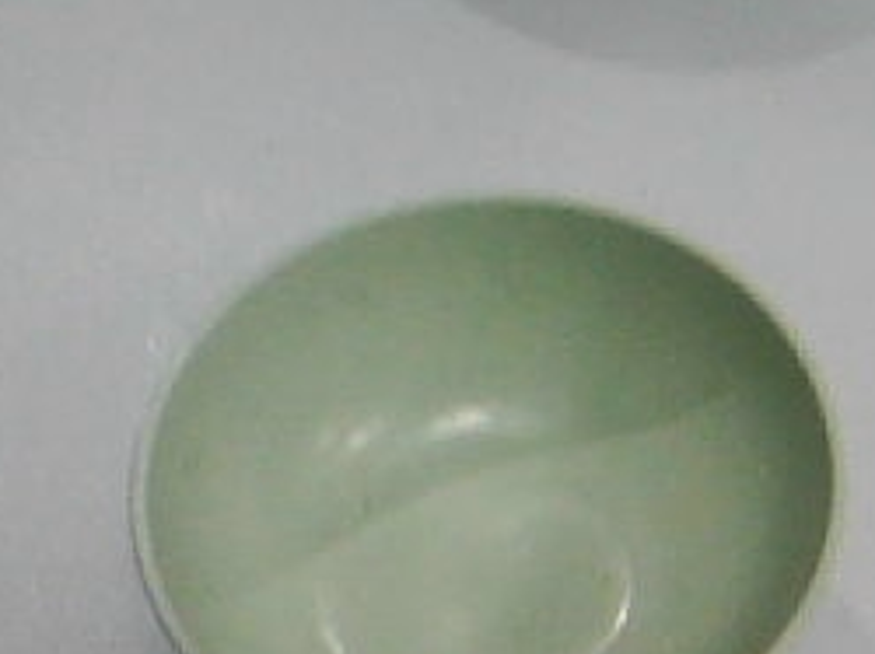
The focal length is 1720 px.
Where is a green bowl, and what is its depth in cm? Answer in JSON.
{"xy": [488, 473], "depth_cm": 38.9}
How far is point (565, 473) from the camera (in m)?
0.386
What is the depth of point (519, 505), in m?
0.385
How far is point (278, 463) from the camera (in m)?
0.381
